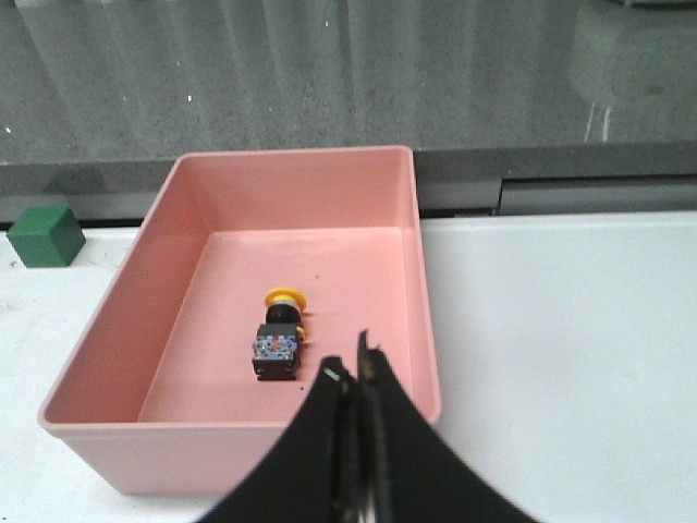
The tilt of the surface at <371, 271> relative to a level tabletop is 1°.
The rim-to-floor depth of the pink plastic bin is 10 cm.
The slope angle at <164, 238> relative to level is 87°.
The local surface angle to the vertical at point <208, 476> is 5°.
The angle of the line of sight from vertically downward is 48°.
